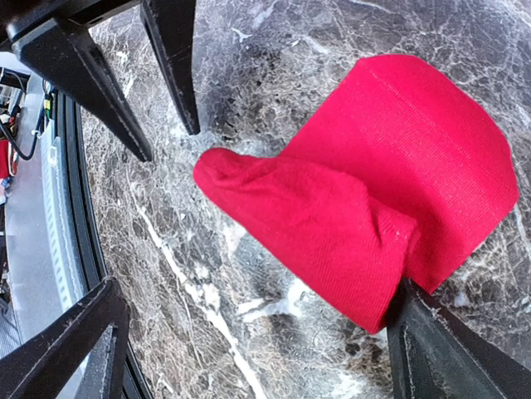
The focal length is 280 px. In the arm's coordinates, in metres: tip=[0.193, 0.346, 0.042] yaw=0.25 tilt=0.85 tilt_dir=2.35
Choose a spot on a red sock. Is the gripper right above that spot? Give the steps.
Red sock: pixel (395, 180)
Going straight down, the gripper lands at: (305, 281)
Error right in the picture ≈ 0.037 m
Error up in the picture ≈ 0.038 m
Picture right, in the arm's axes = (cos(yaw), sin(yaw)) = (cos(0.25), sin(0.25)) = (0.969, 0.247)
Picture up, in the arm's axes = (-sin(yaw), cos(yaw)) = (-0.247, 0.969)
Move = error right × picture right + error up × picture up = 0.037 × (0.969, 0.247) + 0.038 × (-0.247, 0.969) = (0.026, 0.046) m
Target = tip + move = (0.193, 0.346) + (0.026, 0.046) = (0.219, 0.392) m
Length of the move = √(0.026² + 0.046²) = 0.053 m
Lined up (within 0.02 m)? 0.053 ≥ 0.02, so no
